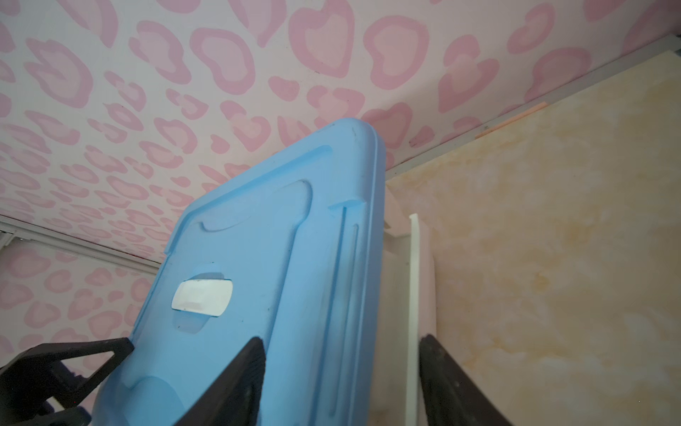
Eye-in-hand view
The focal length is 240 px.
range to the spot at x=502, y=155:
269 millimeters
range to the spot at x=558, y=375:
175 millimeters
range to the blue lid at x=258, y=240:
176 millimeters
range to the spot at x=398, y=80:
284 millimeters
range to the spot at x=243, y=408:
77 millimeters
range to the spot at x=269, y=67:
282 millimeters
